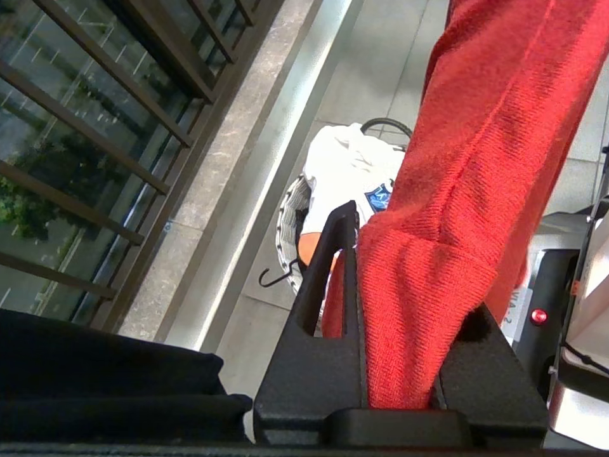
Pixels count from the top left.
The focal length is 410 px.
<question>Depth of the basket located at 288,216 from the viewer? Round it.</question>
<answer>86 cm.</answer>
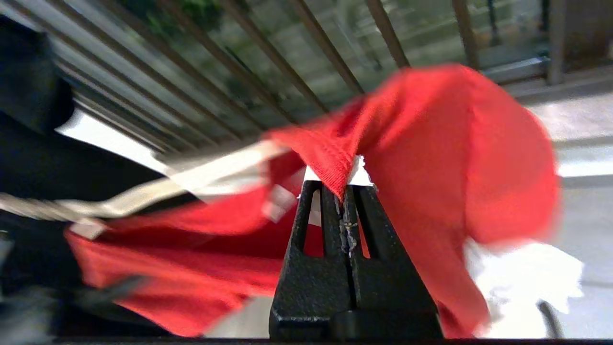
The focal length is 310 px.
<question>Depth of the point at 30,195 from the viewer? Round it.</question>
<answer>40 cm.</answer>
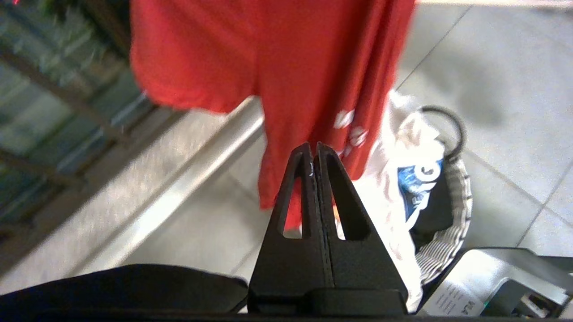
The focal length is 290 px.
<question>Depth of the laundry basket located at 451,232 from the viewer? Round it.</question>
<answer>61 cm.</answer>
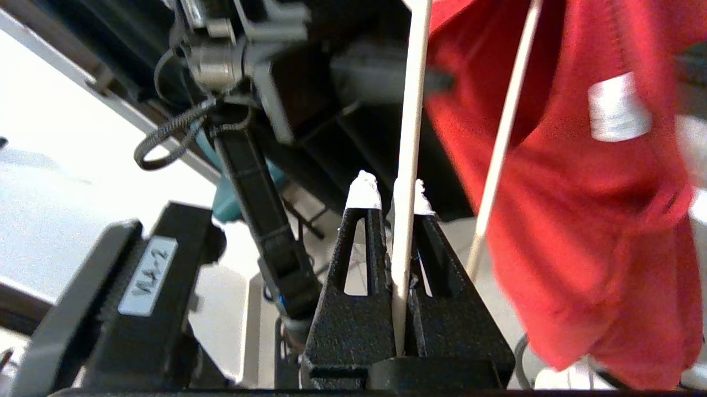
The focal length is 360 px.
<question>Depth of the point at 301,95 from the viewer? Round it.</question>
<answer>23 cm.</answer>
